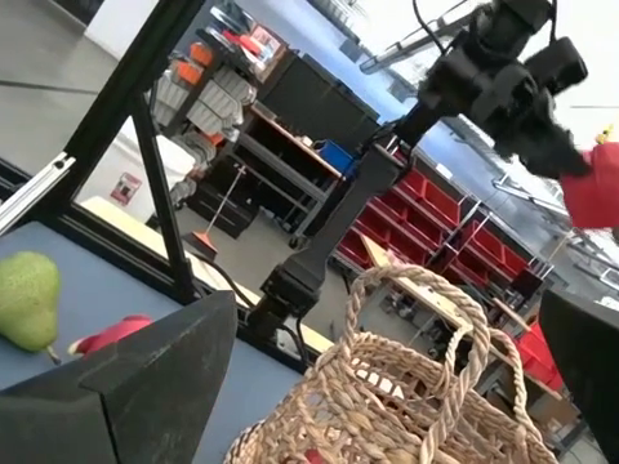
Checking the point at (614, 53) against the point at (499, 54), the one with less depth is the point at (499, 54).
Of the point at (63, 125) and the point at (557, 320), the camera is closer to the point at (557, 320).
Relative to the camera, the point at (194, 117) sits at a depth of 2.51 m.
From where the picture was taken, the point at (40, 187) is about 0.56 m away.
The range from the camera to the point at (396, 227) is 4.12 m.
